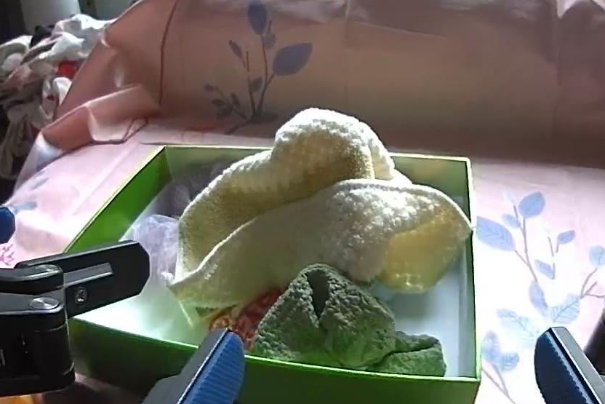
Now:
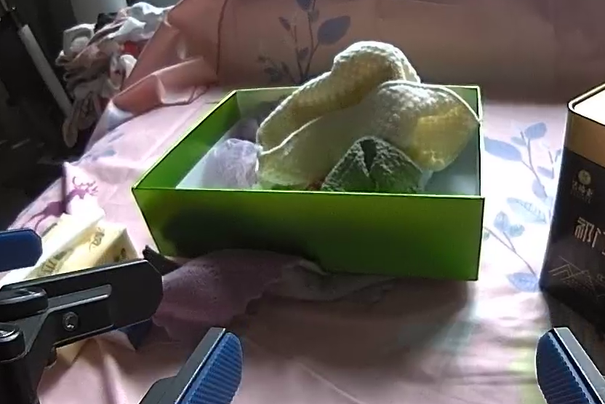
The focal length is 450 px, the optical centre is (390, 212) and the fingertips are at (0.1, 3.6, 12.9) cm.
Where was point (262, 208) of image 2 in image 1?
[174, 356]
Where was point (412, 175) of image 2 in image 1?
[379, 324]
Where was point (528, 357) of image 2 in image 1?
out of view
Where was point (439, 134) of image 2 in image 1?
[418, 251]
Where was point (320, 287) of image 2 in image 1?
out of view
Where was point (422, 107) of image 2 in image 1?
[395, 223]
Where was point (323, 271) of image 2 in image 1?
out of view
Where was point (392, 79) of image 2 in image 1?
[354, 177]
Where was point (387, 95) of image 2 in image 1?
[346, 203]
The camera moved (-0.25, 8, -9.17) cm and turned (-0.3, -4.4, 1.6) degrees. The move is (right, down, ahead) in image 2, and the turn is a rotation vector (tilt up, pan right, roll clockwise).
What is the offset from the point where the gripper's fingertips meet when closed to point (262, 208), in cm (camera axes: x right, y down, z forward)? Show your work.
Same point in image 1: (174, 356)
Lens distortion: too large to triangulate
Estimated depth ≈ 30.2 cm
Right of the camera ≈ -8.8 cm
Down from the camera ≈ -0.3 cm
Offset = (right, down, depth) - fingertips = (-8.8, -0.3, 30.2) - (0.1, 3.6, 12.9) = (-8.9, -3.9, 17.3) cm
Would closing now pinch that exact spot? no
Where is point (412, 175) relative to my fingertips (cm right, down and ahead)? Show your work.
Same point in image 1: (379, 324)
Lens distortion: small
Without the rotation = (379, 324) rotated by (0.3, 4.4, -1.6) degrees = (417, 321)
Parallax in y = 321 - 175 = 146 px
Pixels from centre = 321 - 212 = 109 px
Depth = (focal length × move down - pixels from centre × move ahead) / parallax = (450 × 8 - 109 × (-9.17)) / 146 = (3600 - (-999.53)) / 146 = 4599.53 / 146 = 31.5 cm
Right of the camera = (x - centre x) × depth / focal length = (412 - 390) × 31.5 / 450 = 1.5 cm
Down from the camera = (y - centre y) × depth / focal length = (175 - 212) × 31.5 / 450 = -2.6 cm
Offset = (right, down, depth) - fingertips = (1.5, -2.6, 31.5) - (0.1, 3.6, 12.9) = (1.4, -6.2, 18.6) cm
Would closing now pinch that exact spot? no
